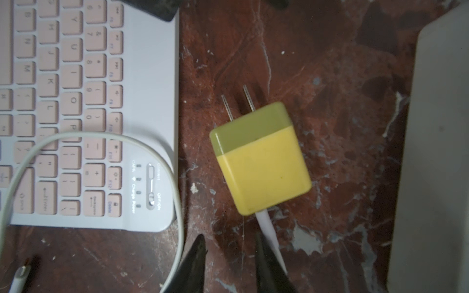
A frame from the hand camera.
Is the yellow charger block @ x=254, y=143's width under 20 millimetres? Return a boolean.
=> False
